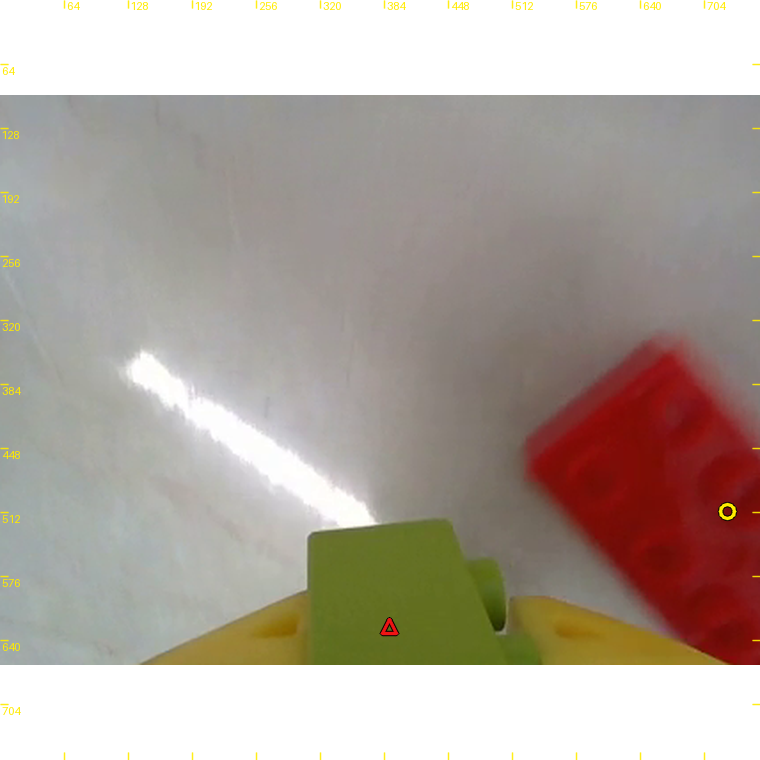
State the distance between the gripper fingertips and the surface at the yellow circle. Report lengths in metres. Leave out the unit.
0.051
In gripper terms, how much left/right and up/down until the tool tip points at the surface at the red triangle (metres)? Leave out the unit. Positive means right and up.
(-0.004, +0.019)
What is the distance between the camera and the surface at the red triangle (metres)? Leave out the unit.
0.069
